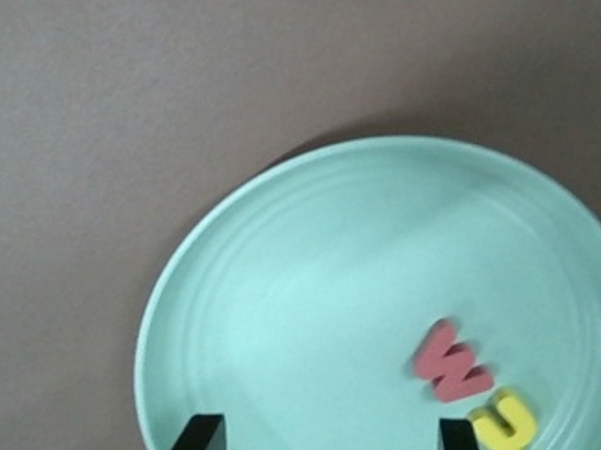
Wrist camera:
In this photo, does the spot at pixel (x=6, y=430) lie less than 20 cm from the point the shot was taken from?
No.
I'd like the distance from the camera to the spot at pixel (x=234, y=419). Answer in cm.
30.8 cm.
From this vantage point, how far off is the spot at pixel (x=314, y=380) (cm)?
30.4 cm.
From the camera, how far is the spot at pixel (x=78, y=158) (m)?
0.283 m.
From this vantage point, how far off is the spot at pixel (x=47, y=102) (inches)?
10.9 in.
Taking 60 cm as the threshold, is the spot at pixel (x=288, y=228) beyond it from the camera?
No.
